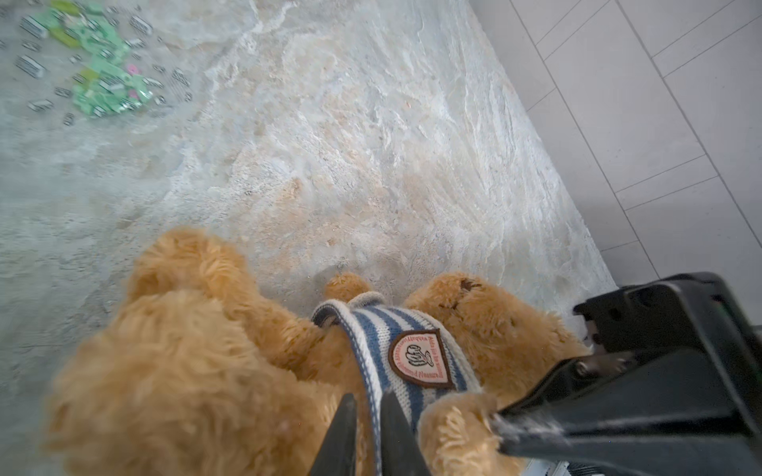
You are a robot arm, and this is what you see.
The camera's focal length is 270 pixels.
how far ahead along the gripper direction is the shield-shaped badge at (421, 358)
Round it. Use a full sentence. Answer: In the pointing direction, the distance still to close between the jaws and the shield-shaped badge at (421, 358) is 5 cm.
Does the shield-shaped badge at (421, 358) sit on the left-hand side of the gripper in this picture? Answer: no
